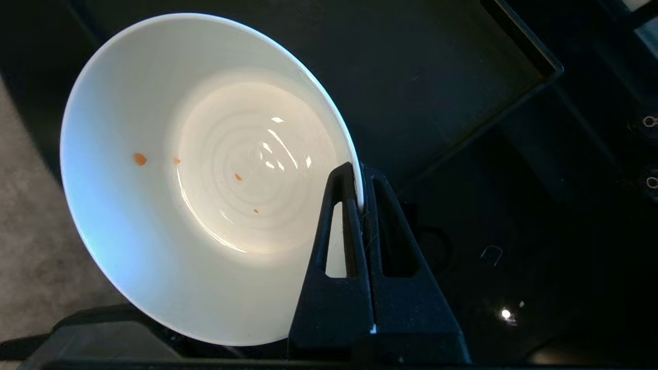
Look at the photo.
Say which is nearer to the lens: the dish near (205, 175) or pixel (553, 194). The dish near (205, 175) is nearer.
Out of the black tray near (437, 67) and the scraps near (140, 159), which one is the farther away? The black tray, by depth.
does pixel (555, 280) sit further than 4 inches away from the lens Yes.
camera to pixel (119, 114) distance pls Pixel (119, 114) sits about 14.9 centimetres away.
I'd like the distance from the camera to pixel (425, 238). I'd say 24.7 centimetres.
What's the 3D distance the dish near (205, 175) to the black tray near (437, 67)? approx 18.0 centimetres
